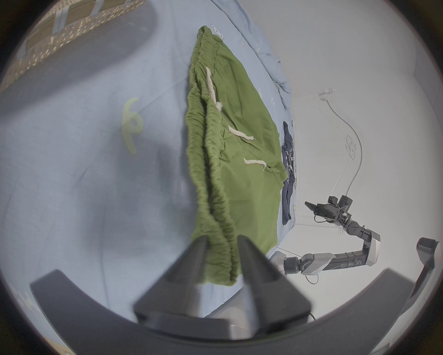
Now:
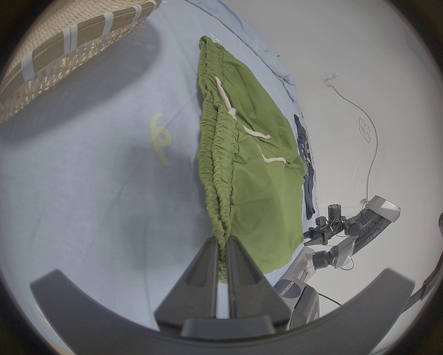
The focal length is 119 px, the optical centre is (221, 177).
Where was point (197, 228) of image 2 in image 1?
[159, 223]
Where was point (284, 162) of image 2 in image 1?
[264, 166]
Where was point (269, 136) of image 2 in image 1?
[252, 138]
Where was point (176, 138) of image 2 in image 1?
[148, 125]
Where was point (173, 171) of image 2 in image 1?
[139, 160]
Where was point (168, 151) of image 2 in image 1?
[138, 138]
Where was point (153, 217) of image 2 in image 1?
[113, 206]
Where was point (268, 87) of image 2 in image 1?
[261, 90]
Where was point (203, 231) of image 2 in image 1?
[166, 227]
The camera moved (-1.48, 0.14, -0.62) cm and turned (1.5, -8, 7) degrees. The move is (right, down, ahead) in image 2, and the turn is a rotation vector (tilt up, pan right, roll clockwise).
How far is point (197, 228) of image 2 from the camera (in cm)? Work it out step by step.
In image 1: (159, 223)
Lens distortion: too large to triangulate
Depth by eye: about 12.0 cm
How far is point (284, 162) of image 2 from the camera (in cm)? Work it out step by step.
In image 1: (264, 166)
Lens distortion: too large to triangulate
Depth by eye: about 26.9 cm
